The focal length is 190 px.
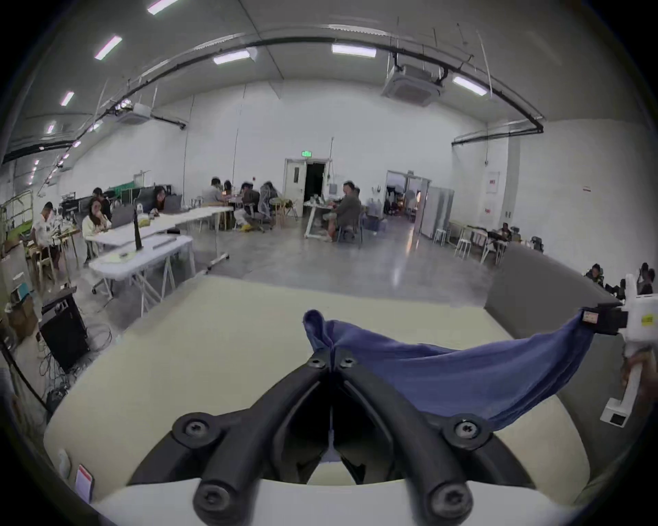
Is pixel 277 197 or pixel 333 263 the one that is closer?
pixel 333 263

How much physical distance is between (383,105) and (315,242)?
555.6cm

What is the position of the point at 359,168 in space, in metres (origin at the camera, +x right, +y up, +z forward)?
(1.019, 3.213, 6.044)

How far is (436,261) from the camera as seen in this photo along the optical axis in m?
3.886

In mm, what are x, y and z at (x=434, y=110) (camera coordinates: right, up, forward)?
(3839, 5625, 5024)

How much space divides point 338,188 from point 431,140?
12.941 ft

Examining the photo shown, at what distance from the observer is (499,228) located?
5104mm

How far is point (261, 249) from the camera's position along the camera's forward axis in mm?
3216

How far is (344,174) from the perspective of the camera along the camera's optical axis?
612.5 centimetres

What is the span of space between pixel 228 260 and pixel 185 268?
0.651 metres

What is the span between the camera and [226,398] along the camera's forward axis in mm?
432

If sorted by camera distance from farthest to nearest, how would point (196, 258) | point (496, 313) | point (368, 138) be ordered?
point (368, 138) > point (196, 258) > point (496, 313)

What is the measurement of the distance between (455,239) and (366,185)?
3.842 m

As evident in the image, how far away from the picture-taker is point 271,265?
8.696 feet

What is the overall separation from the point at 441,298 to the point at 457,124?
7.255 m

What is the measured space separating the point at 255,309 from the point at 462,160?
8.364 metres

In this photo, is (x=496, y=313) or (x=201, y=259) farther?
(x=201, y=259)

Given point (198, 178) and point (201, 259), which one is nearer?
point (201, 259)

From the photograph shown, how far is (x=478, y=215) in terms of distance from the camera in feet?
20.475

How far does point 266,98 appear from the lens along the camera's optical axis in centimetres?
502.7

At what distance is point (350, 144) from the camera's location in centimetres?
574.0

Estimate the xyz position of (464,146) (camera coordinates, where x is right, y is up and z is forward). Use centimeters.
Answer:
(521.1, 451.1, 543.3)

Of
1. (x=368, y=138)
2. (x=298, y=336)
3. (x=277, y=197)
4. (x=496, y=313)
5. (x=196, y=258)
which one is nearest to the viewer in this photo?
(x=298, y=336)
